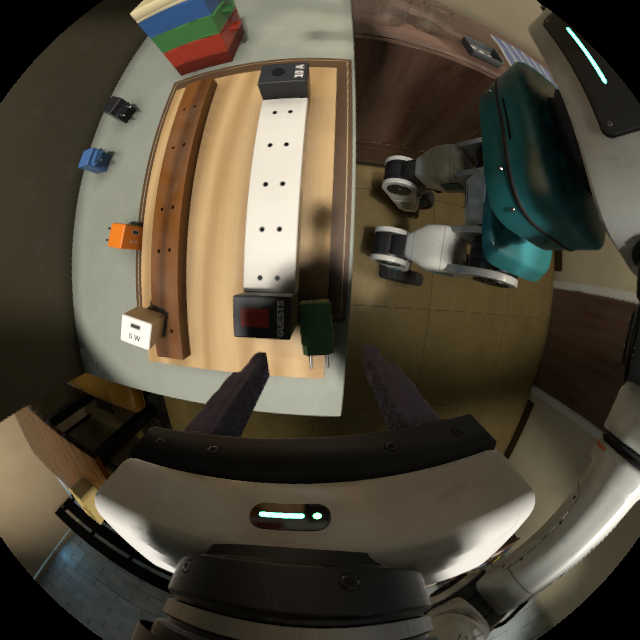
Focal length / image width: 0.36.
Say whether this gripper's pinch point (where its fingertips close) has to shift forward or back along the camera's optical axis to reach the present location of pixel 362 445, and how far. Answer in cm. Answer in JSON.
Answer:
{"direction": "back", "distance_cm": 13.9}

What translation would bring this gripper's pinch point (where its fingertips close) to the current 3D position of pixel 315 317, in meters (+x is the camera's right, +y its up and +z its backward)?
(-0.001, 0.040, -0.045)

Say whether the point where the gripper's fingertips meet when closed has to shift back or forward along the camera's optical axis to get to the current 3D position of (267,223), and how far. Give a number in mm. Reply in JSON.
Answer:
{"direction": "forward", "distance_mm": 24}

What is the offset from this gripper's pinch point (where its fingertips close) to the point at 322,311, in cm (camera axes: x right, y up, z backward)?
(0.7, 4.6, -4.4)

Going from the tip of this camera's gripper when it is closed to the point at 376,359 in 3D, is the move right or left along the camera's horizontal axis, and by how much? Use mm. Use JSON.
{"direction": "right", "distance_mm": 45}

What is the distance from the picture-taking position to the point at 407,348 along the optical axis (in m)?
1.19

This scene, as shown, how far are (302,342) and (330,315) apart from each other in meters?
0.04

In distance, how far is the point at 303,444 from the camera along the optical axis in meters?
0.07

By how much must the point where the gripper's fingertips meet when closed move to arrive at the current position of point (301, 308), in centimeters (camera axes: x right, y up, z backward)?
(-1.6, 4.9, -4.3)

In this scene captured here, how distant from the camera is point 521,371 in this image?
48.59 inches

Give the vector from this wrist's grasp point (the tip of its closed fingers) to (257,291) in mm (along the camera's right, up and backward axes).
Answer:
(-63, 68, -39)

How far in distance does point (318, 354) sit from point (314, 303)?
58 millimetres

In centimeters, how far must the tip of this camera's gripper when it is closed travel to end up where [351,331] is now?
98.5

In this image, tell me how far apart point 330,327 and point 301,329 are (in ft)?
0.10

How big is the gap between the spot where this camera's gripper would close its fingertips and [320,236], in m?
0.15

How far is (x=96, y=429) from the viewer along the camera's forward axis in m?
1.28

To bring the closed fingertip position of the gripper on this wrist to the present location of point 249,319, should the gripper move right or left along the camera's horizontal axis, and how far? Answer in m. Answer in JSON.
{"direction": "left", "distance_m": 0.063}

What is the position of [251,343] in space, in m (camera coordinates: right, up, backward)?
(-0.089, -0.030, -0.292)

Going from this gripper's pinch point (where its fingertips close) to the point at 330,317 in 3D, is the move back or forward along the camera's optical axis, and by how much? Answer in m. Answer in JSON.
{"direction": "forward", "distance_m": 0.046}

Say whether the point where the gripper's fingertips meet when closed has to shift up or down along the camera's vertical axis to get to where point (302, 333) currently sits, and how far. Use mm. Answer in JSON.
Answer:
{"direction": "up", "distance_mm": 22}
